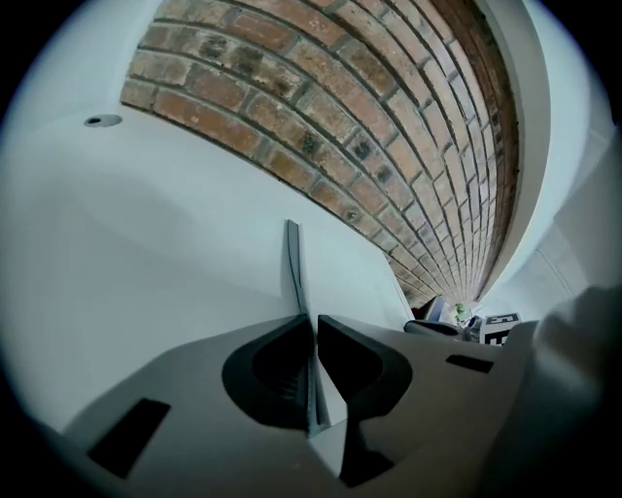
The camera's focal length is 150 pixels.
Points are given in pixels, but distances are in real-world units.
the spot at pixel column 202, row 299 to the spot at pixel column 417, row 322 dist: 12.4 in
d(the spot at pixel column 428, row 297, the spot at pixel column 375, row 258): 43.3 in
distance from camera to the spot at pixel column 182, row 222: 3.8 in
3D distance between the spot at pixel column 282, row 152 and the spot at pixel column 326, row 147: 3.2 in
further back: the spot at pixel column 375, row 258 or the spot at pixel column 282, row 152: The spot at pixel column 375, row 258
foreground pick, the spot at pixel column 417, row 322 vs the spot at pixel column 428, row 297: The spot at pixel column 417, row 322
